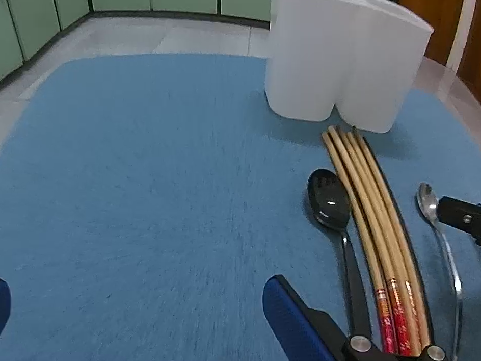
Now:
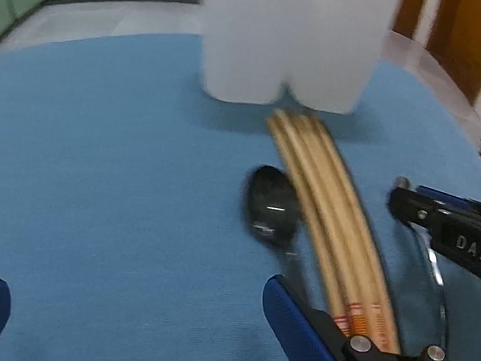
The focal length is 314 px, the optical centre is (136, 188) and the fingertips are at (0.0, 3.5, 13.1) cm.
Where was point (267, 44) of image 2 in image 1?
[323, 70]
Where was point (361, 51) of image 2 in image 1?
[397, 80]
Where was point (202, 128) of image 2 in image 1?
[266, 139]
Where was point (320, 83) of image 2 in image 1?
[362, 106]
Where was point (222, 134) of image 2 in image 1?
[284, 145]
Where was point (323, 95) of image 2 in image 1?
[365, 116]
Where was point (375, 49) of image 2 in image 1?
[410, 78]
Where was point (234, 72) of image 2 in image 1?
[292, 93]
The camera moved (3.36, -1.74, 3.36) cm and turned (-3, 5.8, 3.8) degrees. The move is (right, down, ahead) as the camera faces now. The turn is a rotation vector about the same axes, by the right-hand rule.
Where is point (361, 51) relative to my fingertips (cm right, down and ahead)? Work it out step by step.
Same point in image 1: (397, 80)
Lens distortion: too large to triangulate
Depth: about 17.0 cm
Right of the camera: about 16.5 cm
Down from the camera: about -10.1 cm
Offset = (right, down, depth) - fingertips = (16.5, -10.1, 17.0) - (0.0, 3.5, 13.1) = (16.5, -13.6, 3.9) cm
Would the fingertips close on that exact spot? no
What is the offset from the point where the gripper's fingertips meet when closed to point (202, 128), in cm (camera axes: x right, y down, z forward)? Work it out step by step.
Same point in image 1: (266, 139)
Lens distortion: too large to triangulate
Depth: about 20.1 cm
Right of the camera = (x - centre x) * depth / focal length = (202 - 136) * 20.1 / 314 = 4.2 cm
Down from the camera = (y - centre y) * depth / focal length = (128 - 188) * 20.1 / 314 = -3.8 cm
Offset = (right, down, depth) - fingertips = (4.2, -3.8, 20.1) - (0.0, 3.5, 13.1) = (4.2, -7.3, 7.0) cm
Would the fingertips close on that exact spot? no
